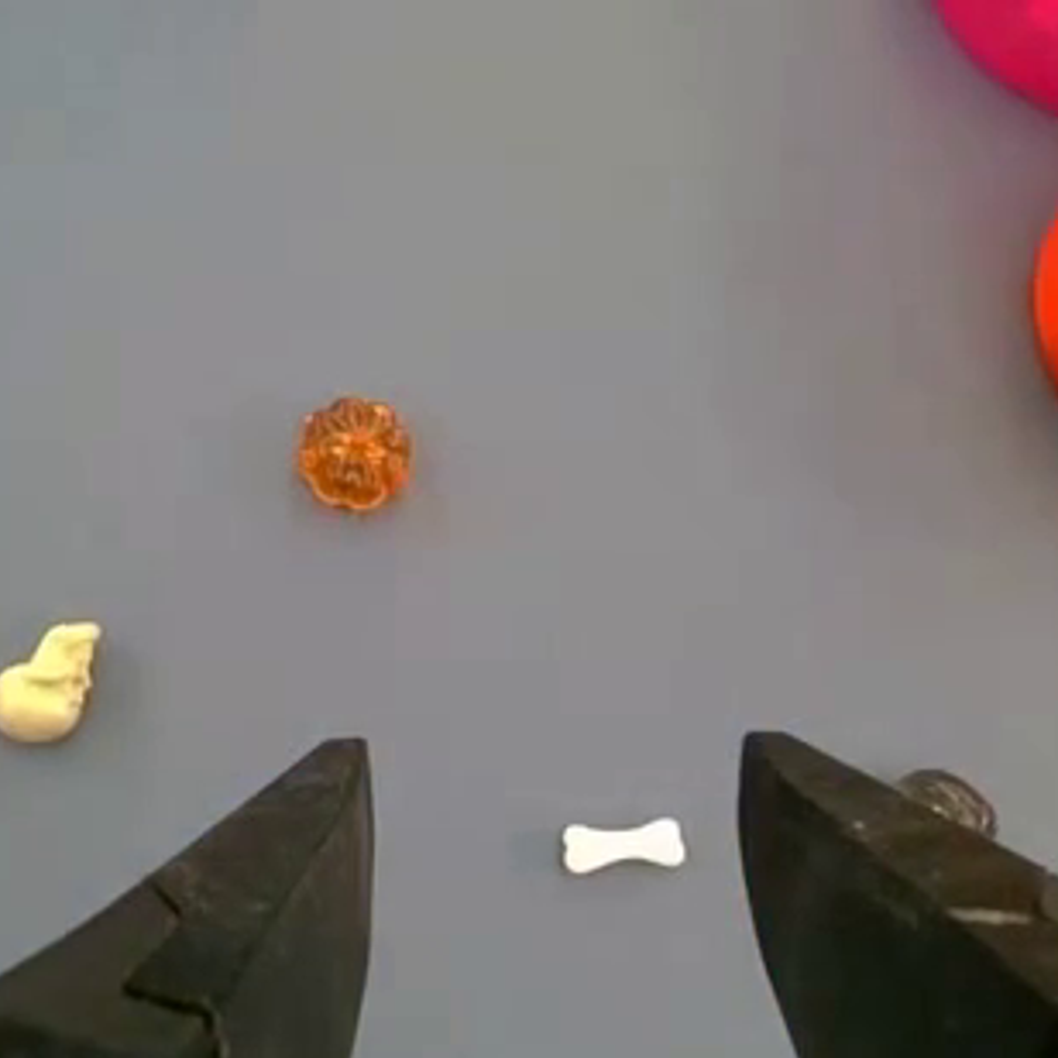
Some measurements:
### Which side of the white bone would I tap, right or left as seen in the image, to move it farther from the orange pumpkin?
Left

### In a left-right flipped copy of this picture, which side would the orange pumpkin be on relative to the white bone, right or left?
Right

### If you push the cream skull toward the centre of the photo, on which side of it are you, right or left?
Left

